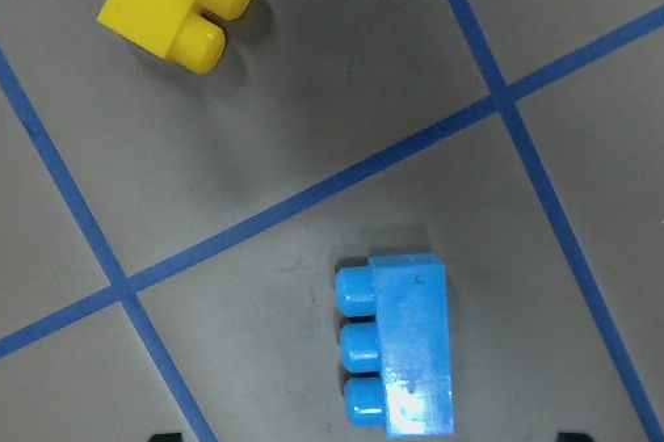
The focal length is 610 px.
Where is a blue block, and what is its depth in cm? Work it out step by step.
Pixel: (399, 354)
Edges: (341, 351), (448, 343)
Apparent size = √((448 − 341)² + (351 − 343)²) = 107 px
Actual size ≈ 5.8 cm
Depth = focal length × actual size ÷ apparent size = 610 × 5.8 ÷ 107 = 33.1 cm
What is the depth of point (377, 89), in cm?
33.6
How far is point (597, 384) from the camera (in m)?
0.363
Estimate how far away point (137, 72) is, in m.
0.332
